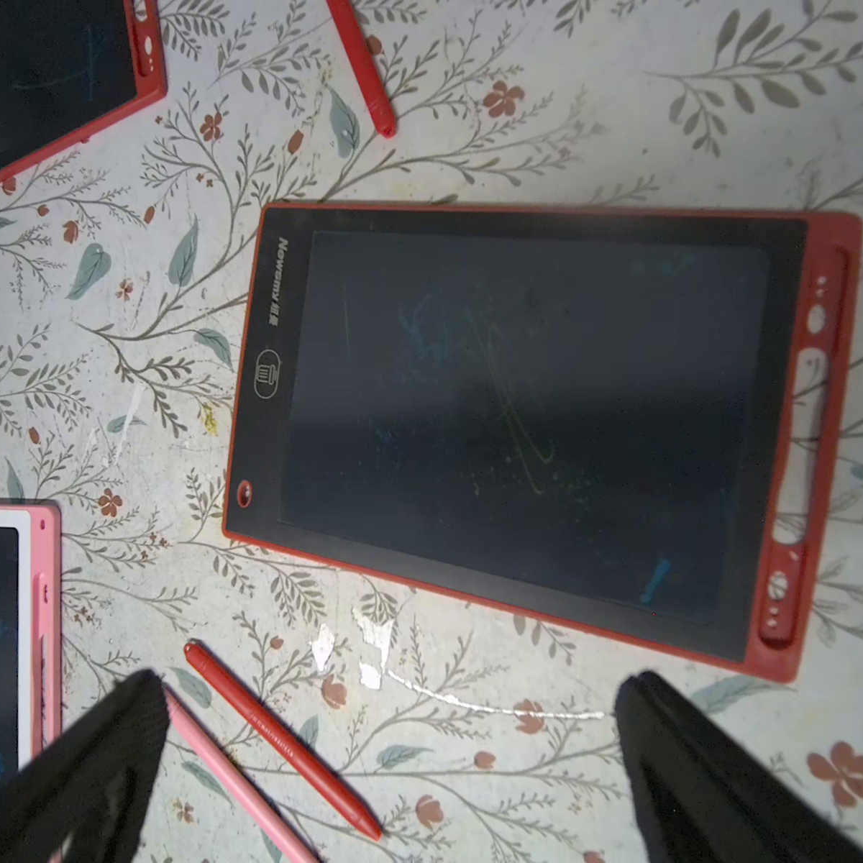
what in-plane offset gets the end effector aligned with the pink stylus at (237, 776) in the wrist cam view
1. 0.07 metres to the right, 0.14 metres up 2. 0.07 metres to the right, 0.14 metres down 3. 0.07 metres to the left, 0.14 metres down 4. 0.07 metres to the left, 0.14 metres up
3
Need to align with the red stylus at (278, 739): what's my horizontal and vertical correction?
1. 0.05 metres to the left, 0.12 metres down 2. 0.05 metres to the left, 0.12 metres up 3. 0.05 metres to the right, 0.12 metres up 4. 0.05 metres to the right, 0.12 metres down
1
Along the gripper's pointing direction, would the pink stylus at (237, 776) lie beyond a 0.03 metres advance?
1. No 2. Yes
2
